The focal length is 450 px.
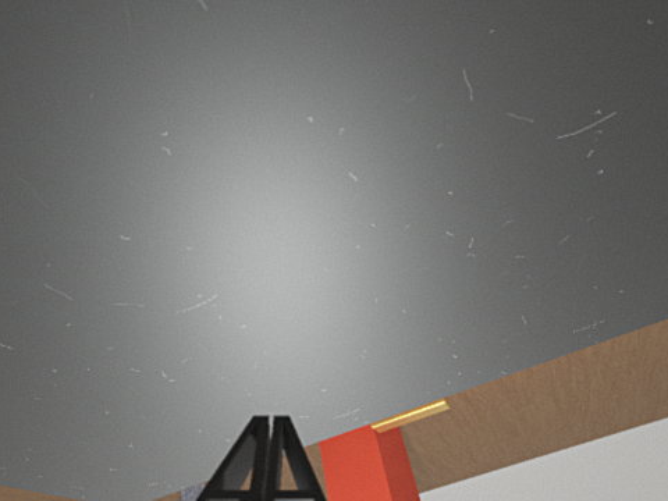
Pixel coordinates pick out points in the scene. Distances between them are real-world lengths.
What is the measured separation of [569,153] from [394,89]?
9.1cm

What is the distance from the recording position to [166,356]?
0.255 metres

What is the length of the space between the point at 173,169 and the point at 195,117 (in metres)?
0.023

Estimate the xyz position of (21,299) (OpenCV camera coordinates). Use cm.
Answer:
(-14.1, 2.2, 19.9)

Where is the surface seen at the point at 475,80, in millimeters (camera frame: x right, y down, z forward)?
(50, -61, 161)

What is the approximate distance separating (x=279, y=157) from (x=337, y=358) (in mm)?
165

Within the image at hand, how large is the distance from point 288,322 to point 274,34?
0.516ft

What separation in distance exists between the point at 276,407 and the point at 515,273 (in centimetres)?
19.3

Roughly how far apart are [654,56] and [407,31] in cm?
9.8

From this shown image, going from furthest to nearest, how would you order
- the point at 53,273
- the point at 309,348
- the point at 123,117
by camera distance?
the point at 309,348 > the point at 53,273 > the point at 123,117

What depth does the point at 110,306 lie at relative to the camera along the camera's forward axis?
0.214 meters

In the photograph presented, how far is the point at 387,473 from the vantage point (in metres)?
1.876

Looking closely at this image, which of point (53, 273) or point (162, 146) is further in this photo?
point (53, 273)

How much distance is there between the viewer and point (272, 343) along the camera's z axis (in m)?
0.265

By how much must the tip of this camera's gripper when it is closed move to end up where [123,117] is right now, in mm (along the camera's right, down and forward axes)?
(-55, -87, 39)

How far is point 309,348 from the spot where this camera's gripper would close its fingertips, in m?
0.172

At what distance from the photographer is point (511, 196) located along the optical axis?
21.1 centimetres

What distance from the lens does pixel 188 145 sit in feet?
0.519

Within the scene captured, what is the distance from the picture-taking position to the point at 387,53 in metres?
0.148

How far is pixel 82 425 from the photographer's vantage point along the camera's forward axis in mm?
297

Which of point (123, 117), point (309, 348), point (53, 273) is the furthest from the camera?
point (309, 348)

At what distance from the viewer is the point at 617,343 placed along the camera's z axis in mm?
2314

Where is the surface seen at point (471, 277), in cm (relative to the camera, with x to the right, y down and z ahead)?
(7.6, 1.5, 25.4)
